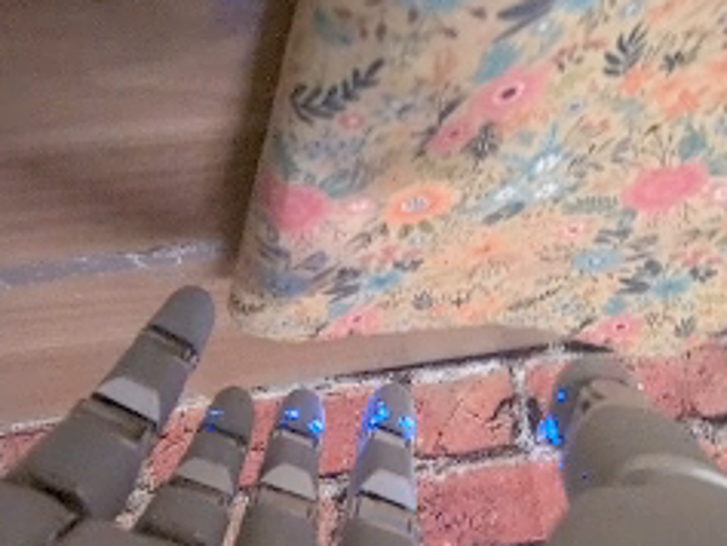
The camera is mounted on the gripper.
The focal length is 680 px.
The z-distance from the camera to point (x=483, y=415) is 52.6cm.
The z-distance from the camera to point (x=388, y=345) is 45.4cm.
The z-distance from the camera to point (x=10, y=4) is 13.5cm.
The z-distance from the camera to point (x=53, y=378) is 37.2cm.
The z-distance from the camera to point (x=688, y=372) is 56.8cm.
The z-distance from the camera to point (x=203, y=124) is 18.1cm.
